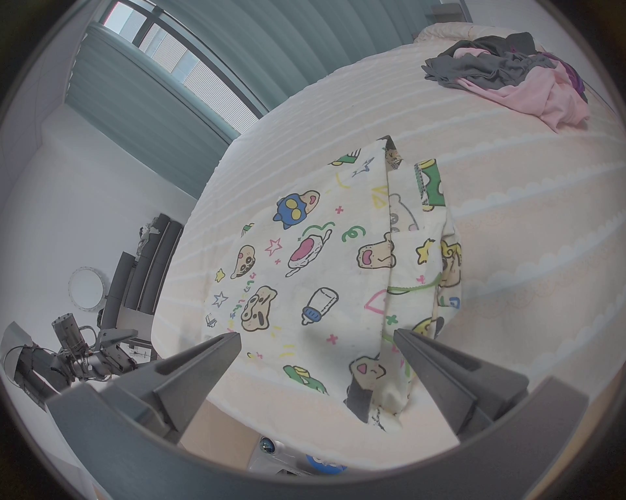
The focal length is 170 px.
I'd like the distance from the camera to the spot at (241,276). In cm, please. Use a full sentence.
The spot at (241,276) sits 20.5 centimeters from the camera.
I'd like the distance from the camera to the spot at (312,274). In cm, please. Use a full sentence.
The spot at (312,274) sits 15.3 centimeters from the camera.
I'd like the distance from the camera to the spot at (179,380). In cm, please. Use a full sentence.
The spot at (179,380) sits 4.1 centimeters from the camera.
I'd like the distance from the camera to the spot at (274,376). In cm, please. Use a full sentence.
The spot at (274,376) sits 15.7 centimeters from the camera.
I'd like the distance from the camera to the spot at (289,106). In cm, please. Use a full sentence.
The spot at (289,106) sits 71.4 centimeters from the camera.
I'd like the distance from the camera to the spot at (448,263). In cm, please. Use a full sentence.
The spot at (448,263) sits 10.2 centimeters from the camera.
